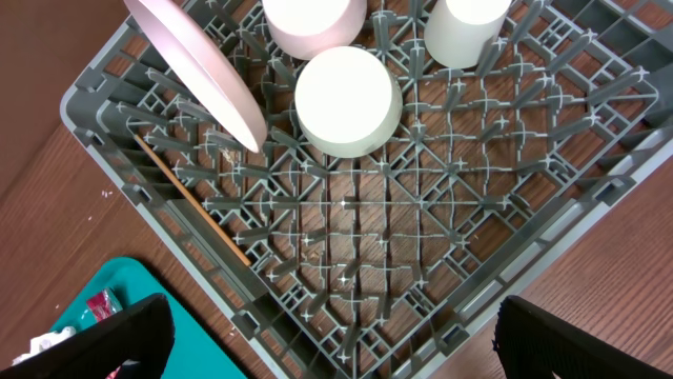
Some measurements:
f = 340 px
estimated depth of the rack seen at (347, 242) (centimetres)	42.1
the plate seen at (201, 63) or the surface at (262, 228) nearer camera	plate seen at (201, 63)
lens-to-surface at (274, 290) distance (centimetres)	43.1
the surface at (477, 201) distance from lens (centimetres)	38.1
